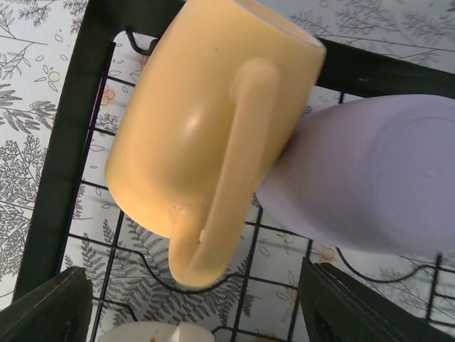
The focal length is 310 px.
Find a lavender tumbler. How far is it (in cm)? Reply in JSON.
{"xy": [384, 171], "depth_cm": 9.9}
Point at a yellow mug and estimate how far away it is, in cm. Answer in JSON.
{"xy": [192, 128], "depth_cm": 11.8}
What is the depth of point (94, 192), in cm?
22.5
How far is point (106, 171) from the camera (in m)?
0.159
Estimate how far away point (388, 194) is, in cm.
9.9
